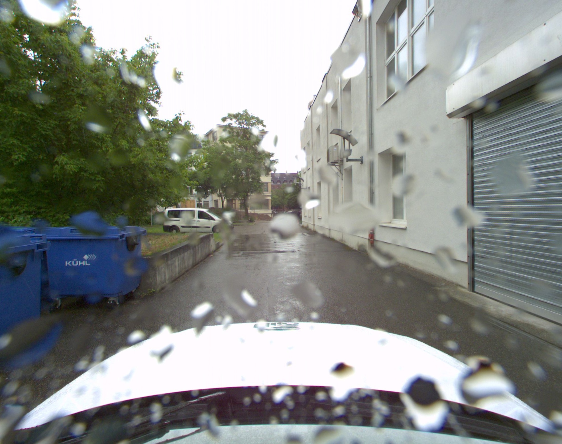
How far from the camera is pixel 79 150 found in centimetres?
756

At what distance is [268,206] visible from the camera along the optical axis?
2710 inches

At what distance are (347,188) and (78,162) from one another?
9.87 meters

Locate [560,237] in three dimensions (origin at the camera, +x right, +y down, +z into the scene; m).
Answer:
(3.61, 0.19, 3.71)

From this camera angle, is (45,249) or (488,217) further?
(488,217)

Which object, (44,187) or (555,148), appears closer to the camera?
(555,148)

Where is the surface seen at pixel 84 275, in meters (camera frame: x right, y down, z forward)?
(-3.03, 0.81, 4.15)

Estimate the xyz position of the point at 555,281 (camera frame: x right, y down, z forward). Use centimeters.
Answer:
(356, 77, 374)

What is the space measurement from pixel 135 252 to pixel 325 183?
1218 centimetres

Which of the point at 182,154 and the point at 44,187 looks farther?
the point at 182,154

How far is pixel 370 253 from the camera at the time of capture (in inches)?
382

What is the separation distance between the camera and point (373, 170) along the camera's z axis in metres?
9.44

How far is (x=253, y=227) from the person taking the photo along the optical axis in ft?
81.8

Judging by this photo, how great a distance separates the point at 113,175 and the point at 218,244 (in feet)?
18.3

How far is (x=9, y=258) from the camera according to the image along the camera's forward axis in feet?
9.21

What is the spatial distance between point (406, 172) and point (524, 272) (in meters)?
3.74

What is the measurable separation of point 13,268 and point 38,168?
6.62 m

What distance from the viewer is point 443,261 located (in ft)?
19.8

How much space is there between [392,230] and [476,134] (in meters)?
3.73

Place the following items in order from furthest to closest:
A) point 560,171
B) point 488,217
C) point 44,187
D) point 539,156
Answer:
point 44,187 > point 488,217 > point 539,156 > point 560,171

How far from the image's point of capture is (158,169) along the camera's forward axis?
9157 millimetres

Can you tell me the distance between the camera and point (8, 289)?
2.78m

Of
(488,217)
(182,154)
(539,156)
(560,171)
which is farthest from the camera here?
(182,154)
